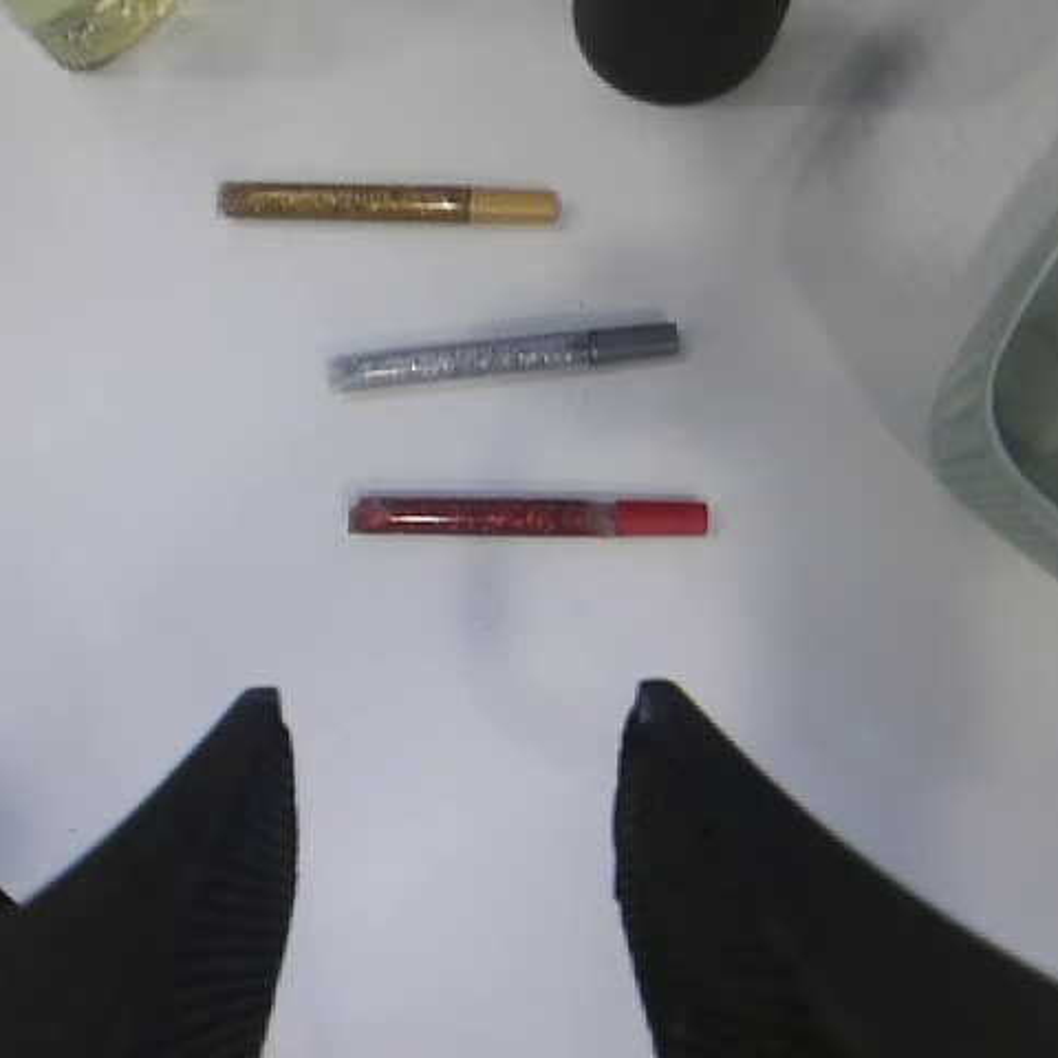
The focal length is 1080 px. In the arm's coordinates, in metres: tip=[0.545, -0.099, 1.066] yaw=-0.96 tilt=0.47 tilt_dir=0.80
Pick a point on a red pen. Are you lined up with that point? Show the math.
Red pen: at (527, 519)
Where the gripper would land: (509, 581)
Gap right in the picture ≈ 0.007 m
Gap up in the picture ≈ 0.023 m
Picture right, in the arm's axes = (cos(yaw), sin(yaw)) = (cos(-0.96), sin(-0.96)) = (0.574, -0.819)
Picture up, in the arm's axes = (-sin(yaw), cos(yaw)) = (0.819, 0.574)
Move = gap right × picture right + gap up × picture up = 0.007 × (0.574, -0.819) + 0.023 × (0.819, 0.574) = (0.023, 0.007) m
Target = tip + move = (0.545, -0.099) + (0.023, 0.007) = (0.568, -0.092) m
Length of the move = √(0.023² + 0.007²) = 0.024 m
Lined up (within 0.02 m)? 0.024 ≥ 0.02, so no
